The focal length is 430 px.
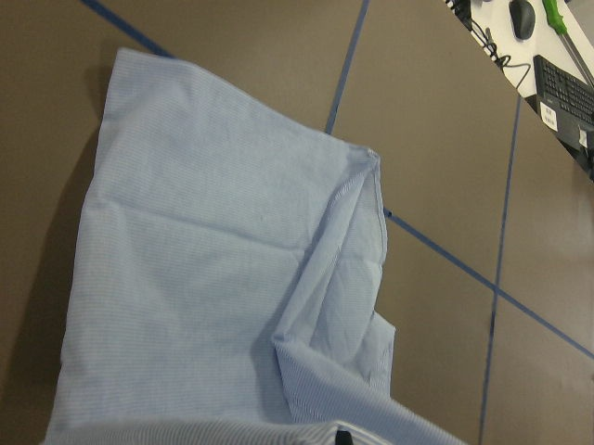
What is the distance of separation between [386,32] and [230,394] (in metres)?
0.507

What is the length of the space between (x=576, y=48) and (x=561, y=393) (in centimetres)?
109.0

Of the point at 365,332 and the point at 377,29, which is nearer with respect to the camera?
the point at 365,332

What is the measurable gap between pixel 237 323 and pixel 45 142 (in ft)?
0.718

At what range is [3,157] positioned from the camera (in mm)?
309

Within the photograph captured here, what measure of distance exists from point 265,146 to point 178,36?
5.17 inches

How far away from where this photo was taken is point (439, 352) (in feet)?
1.910

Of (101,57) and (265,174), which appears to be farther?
(265,174)

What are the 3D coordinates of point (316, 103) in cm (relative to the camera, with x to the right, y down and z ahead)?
(2.3, -14.2, 50.4)

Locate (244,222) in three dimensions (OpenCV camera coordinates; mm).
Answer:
(-51, -3, 419)

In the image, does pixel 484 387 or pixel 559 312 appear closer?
pixel 484 387

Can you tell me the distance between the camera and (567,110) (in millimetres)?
1199

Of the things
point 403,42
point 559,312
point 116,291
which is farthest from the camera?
point 559,312

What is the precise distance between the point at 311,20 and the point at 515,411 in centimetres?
65.2

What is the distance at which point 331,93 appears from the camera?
521 millimetres

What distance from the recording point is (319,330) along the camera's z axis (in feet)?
1.499

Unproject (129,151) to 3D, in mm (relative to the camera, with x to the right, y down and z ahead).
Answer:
(-140, -62, 361)

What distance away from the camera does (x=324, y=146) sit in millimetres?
493

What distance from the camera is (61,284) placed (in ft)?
1.057

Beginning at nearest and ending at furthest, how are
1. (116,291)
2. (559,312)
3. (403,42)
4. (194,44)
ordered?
1. (116,291)
2. (194,44)
3. (403,42)
4. (559,312)

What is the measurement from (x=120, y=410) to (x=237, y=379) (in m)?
0.103

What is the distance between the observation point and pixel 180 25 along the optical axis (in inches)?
16.12

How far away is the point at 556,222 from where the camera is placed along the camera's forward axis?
860 mm
